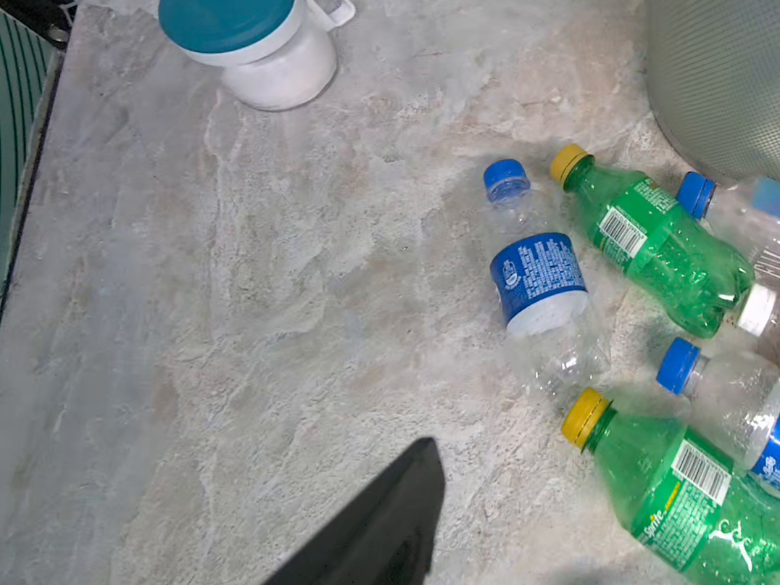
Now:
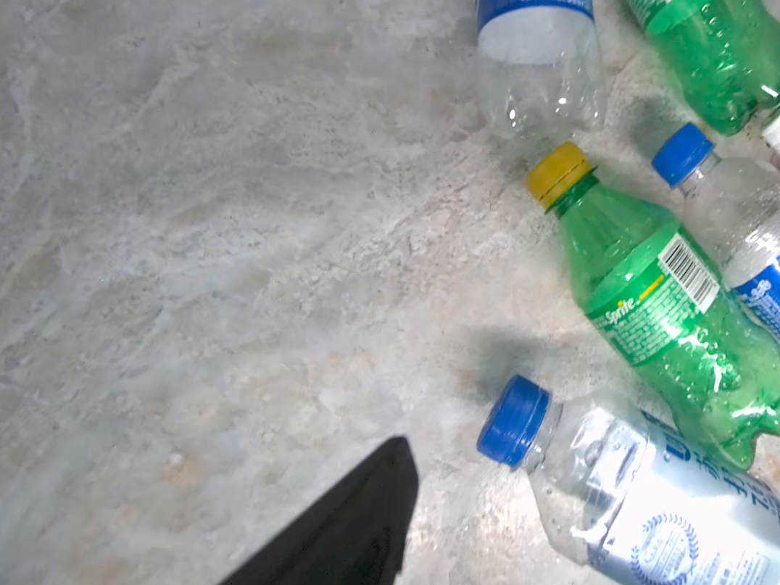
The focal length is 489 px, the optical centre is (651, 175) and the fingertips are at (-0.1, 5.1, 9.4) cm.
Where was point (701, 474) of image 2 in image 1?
out of view
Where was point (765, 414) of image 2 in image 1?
out of view
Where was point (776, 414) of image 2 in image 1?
out of view
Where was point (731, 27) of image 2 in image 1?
[686, 258]
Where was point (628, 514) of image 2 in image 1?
out of view
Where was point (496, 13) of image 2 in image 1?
[514, 313]
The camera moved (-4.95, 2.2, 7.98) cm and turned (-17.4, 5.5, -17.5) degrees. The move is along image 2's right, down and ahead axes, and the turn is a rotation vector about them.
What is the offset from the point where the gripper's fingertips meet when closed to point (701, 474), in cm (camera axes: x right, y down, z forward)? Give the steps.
In image 1: out of view, so can't triangulate
Depth by eye ≈ 21.1 cm
Right of the camera ≈ 2.2 cm
Down from the camera ≈ 12.0 cm
Offset = (right, down, depth) - fingertips = (2.2, 12.0, 21.1) - (-0.1, 5.1, 9.4) = (2.3, 6.9, 11.7) cm
Between the fingers? no
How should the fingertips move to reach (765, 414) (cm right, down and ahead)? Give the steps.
In image 1: out of view, so can't triangulate
Depth by eye ≈ 21.5 cm
Right of the camera ≈ 5.1 cm
Down from the camera ≈ 9.8 cm
Offset = (right, down, depth) - fingertips = (5.1, 9.8, 21.5) - (-0.1, 5.1, 9.4) = (5.2, 4.7, 12.1) cm
Between the fingers? no
